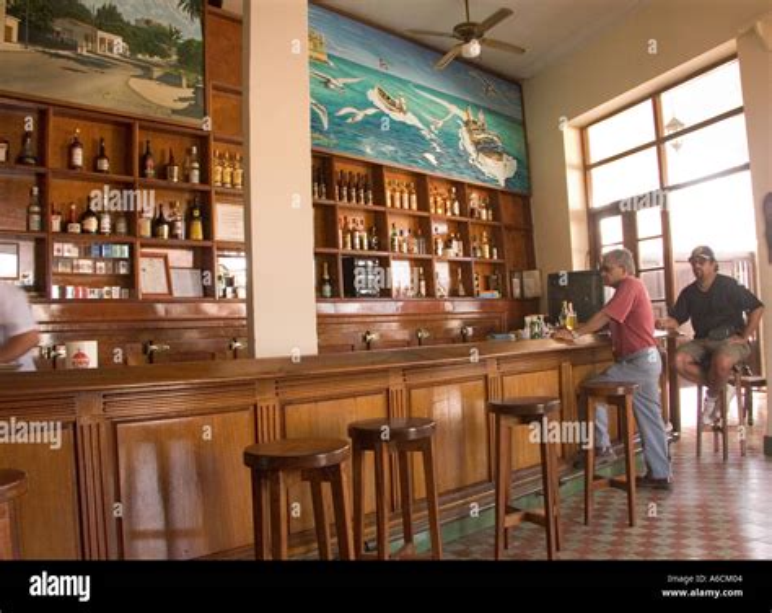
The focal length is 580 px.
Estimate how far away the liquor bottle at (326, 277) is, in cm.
549.2
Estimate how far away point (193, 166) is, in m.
4.76
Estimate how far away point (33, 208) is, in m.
4.08
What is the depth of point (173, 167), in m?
4.64
